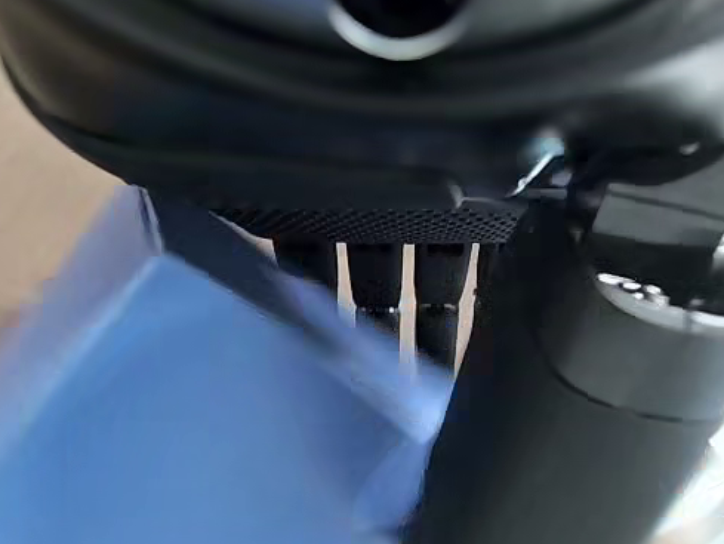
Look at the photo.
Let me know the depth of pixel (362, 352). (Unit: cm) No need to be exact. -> Approx. 11 cm
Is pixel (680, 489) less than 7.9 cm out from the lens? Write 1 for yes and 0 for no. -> 1
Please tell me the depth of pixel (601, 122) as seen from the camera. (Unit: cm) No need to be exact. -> Approx. 5 cm
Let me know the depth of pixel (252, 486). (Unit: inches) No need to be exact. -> Approx. 4 in
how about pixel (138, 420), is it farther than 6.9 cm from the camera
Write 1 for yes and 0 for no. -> 1
